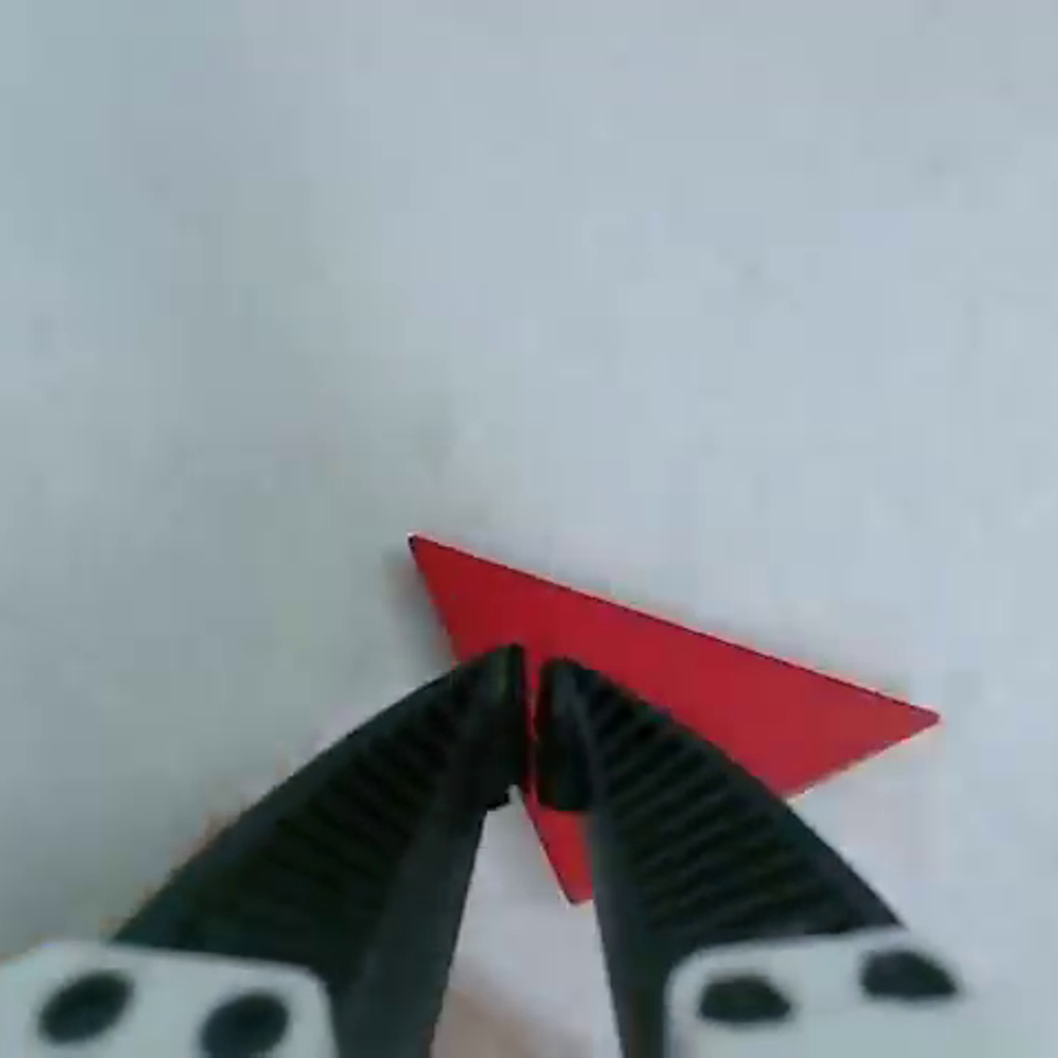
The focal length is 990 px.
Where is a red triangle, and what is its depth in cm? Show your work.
Pixel: (790, 721)
Opposite edges: (436, 608), (866, 755)
Size in the image = √((866 − 436)² + (755 − 608)²) = 454 px
Actual size ≈ 7.9 cm
Distance = focal length × actual size / size in the image = 990 × 7.9 / 454 = 17.2 cm
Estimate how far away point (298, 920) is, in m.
0.084
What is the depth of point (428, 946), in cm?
9.8
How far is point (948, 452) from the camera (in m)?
0.184
